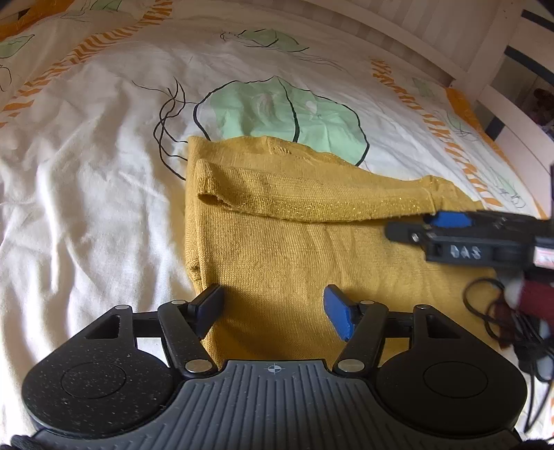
<question>Estimate depth: the surface at 178,249. Use millimetres. Just the number.</question>
<answer>153</answer>
<question>Camera distance of the mustard-yellow knitted garment @ 311,249 in millimetres? Just the number.</question>
<answer>168</answer>
<question>distance from camera to the surface at 382,187 in millimetres? Just the number.</question>
<answer>236</answer>
